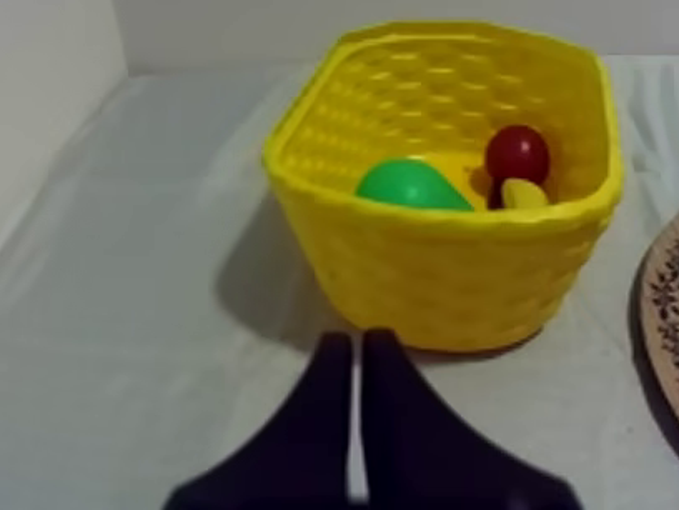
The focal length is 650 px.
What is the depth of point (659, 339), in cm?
32.4
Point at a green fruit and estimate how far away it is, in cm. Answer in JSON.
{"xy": [410, 187], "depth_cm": 37.7}
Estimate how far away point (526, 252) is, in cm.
29.7
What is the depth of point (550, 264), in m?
0.307
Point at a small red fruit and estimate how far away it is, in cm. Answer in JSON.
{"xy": [516, 152], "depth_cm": 44.8}
